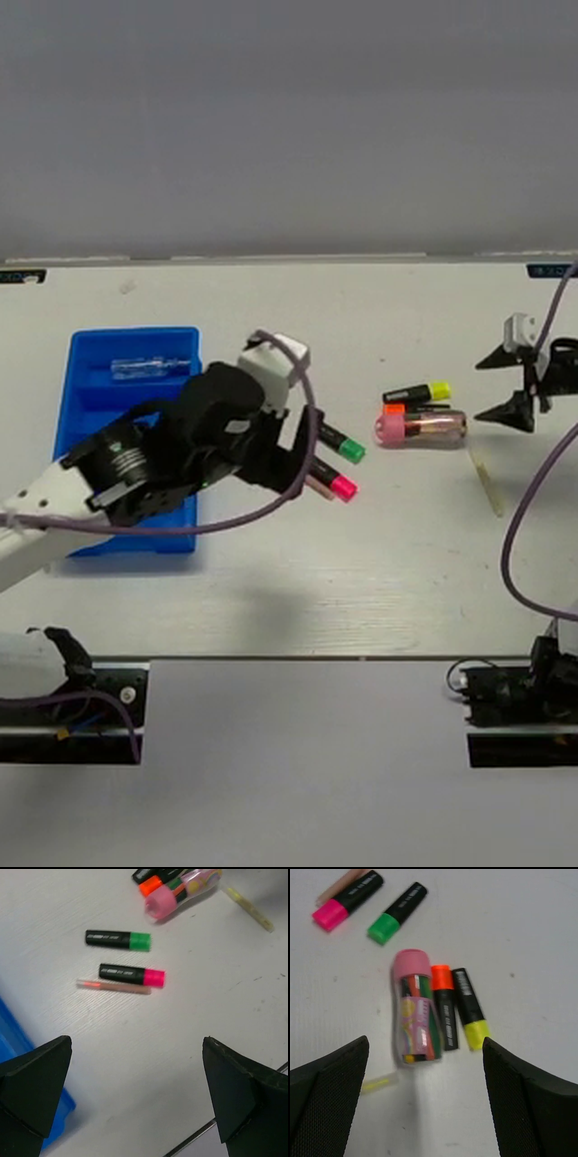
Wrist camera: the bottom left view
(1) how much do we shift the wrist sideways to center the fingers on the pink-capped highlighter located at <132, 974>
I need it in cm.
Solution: 1.5 cm to the left.
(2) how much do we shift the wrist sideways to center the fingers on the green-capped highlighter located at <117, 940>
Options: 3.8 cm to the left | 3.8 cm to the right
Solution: 3.8 cm to the left
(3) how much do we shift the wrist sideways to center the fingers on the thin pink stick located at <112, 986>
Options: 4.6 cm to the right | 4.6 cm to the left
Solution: 4.6 cm to the left
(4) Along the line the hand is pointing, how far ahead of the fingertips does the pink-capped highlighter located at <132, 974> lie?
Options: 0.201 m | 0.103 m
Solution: 0.201 m
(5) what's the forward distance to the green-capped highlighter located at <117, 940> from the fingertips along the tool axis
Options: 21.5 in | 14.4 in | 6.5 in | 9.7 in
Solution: 9.7 in
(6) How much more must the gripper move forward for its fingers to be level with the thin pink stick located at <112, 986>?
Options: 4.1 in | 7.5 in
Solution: 7.5 in
